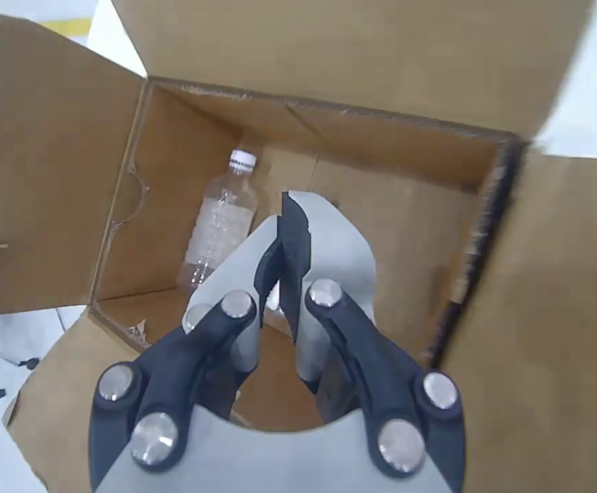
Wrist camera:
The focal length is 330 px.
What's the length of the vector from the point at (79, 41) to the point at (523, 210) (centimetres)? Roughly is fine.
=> 215 cm.
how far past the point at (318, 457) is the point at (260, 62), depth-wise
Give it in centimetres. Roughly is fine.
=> 15 cm.
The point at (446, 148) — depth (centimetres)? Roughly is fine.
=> 21 cm.
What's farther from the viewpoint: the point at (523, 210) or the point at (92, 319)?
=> The point at (92, 319).
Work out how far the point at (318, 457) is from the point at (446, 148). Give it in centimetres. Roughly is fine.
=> 20 cm.
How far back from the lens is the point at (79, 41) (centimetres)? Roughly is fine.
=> 154 cm.
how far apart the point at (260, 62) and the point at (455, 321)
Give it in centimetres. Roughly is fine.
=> 20 cm.
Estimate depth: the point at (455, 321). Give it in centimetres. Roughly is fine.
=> 18 cm.
